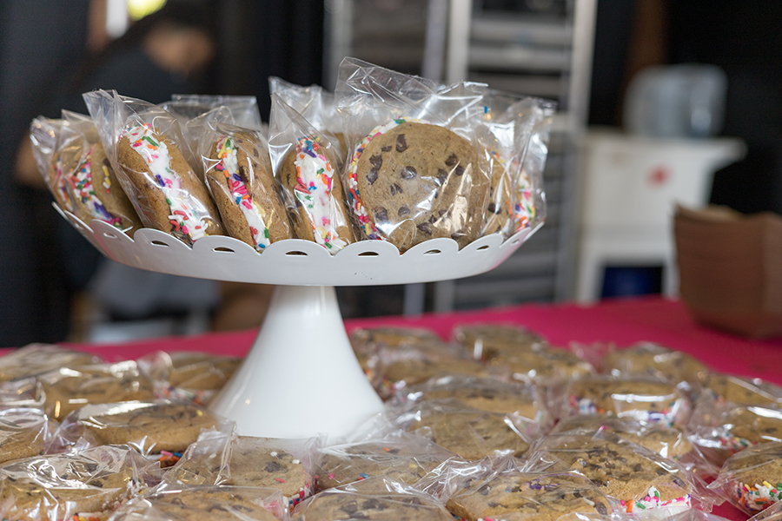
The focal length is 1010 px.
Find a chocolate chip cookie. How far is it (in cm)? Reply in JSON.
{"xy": [142, 424], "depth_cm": 59.9}
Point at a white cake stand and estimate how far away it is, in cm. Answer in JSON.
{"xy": [301, 315], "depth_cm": 63.8}
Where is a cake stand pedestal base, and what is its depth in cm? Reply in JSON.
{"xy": [300, 372], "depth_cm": 62.9}
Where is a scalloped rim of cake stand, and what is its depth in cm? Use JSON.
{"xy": [299, 259], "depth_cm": 55.7}
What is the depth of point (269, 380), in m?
0.63
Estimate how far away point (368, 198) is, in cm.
55.8
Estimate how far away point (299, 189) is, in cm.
55.2
